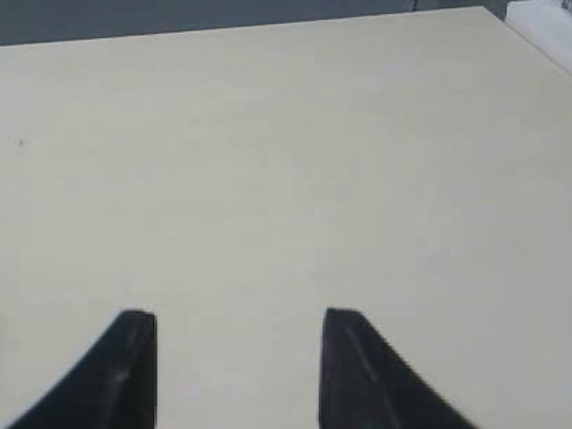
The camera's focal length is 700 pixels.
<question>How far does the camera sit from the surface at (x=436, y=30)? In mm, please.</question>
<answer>about 666 mm</answer>
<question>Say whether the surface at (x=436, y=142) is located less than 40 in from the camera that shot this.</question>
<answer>yep</answer>
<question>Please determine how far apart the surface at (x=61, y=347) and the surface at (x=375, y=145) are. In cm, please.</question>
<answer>about 26.2 cm</answer>
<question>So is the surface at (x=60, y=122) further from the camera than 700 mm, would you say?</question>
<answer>nope</answer>
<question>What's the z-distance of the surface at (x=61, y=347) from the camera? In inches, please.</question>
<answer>about 13.8 in</answer>
